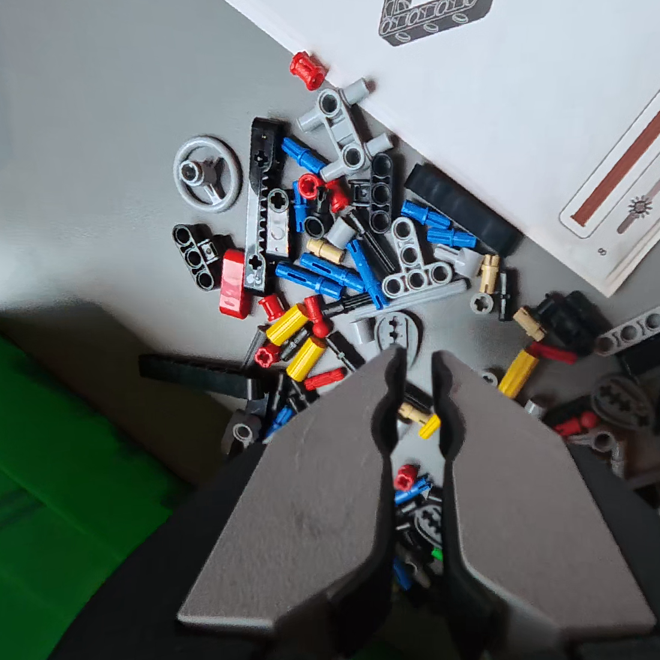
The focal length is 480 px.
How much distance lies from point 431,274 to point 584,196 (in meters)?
0.051

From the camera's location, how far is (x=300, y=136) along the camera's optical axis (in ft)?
0.562

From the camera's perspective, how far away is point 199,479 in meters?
0.213

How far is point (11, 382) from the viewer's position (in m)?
0.210

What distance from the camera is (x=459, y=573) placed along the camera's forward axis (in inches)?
2.59

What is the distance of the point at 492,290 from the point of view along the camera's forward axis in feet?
0.502

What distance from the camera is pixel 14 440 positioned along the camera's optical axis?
187 mm

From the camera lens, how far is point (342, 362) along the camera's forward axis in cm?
18.1

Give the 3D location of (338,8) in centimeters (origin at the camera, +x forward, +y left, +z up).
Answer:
(16.0, -0.6, 9.2)

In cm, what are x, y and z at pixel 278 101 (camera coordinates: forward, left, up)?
(17.2, 1.3, 7.0)

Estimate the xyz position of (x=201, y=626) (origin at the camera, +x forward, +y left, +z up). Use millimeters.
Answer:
(63, 16, -40)

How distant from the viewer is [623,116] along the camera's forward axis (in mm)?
135

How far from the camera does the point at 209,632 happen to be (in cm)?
6.3
